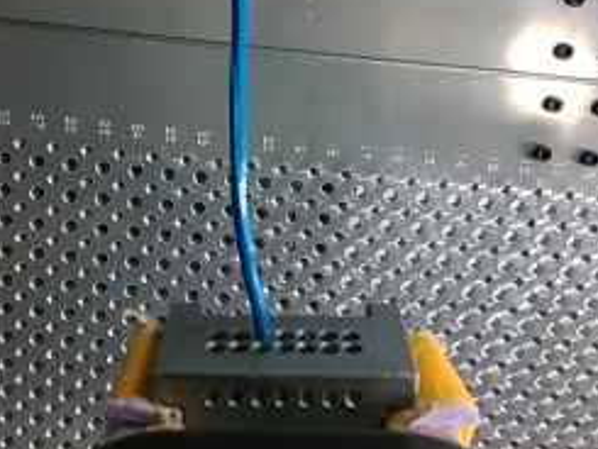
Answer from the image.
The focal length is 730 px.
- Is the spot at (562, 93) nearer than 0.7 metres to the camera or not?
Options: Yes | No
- Yes
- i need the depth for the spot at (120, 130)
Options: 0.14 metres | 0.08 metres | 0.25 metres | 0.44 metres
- 0.44 metres
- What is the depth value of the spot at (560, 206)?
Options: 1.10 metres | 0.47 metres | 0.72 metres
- 0.47 metres
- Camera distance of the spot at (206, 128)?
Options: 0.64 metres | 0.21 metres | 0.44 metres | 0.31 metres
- 0.44 metres
